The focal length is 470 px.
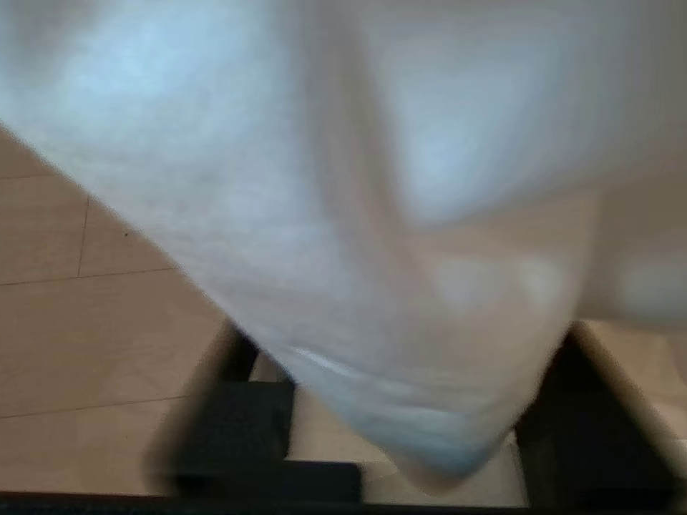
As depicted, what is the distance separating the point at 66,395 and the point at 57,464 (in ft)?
0.31

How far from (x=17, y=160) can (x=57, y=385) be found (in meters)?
0.44

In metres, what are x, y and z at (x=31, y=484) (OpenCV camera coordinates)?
(-0.416, 0.303, 0.615)

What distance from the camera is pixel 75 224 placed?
2.602ft

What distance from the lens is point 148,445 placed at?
0.65m

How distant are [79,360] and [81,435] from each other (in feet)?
0.36

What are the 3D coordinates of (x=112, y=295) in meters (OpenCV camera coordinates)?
(-0.366, 0.060, 0.739)

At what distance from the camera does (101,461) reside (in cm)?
63.7

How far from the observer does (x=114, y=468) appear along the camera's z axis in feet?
2.08

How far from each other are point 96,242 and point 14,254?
0.431ft

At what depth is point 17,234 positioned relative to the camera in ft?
2.57

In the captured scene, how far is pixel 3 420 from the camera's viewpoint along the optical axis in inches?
25.84

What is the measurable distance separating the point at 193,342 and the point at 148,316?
86 millimetres

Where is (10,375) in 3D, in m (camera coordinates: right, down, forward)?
(-0.490, 0.175, 0.683)

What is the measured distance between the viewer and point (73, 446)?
2.113ft

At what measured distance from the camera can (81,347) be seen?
703mm

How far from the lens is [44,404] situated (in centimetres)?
66.7
